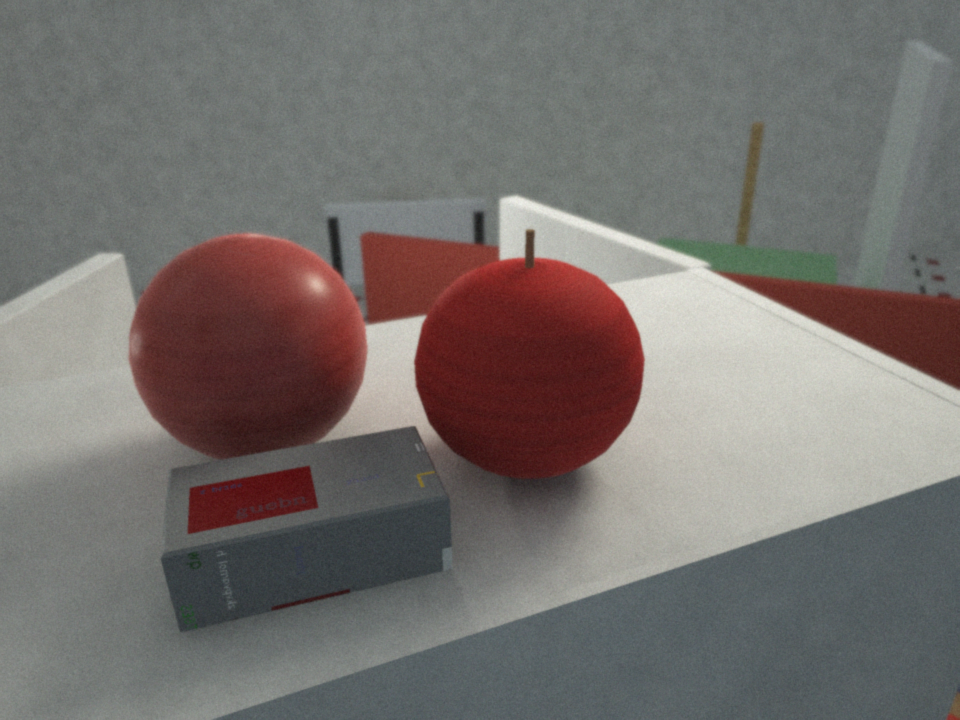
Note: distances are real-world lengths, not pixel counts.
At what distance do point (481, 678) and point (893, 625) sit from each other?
0.146 metres

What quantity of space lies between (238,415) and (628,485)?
0.357 ft

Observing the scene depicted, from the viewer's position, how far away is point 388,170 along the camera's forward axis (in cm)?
363.4

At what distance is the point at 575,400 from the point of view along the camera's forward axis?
7.24 inches

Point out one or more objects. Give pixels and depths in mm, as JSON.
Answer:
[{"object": "ball", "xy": [247, 346], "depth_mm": 187}]

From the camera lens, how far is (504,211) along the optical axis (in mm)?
508

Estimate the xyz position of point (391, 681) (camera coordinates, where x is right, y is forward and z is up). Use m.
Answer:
(-0.019, 0.160, -0.069)

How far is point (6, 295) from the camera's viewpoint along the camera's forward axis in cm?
372.9

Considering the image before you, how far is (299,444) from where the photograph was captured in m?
0.209

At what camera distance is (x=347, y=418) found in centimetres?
24.8

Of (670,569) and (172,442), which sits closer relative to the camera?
(670,569)

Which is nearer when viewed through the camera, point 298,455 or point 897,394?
point 298,455

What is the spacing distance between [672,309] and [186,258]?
8.19 inches

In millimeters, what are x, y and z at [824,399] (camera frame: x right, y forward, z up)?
(118, 254, -14)

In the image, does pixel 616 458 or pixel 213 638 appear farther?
pixel 616 458

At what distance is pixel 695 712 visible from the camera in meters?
0.212

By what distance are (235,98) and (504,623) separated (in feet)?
12.057

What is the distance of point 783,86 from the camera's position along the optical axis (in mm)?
3633
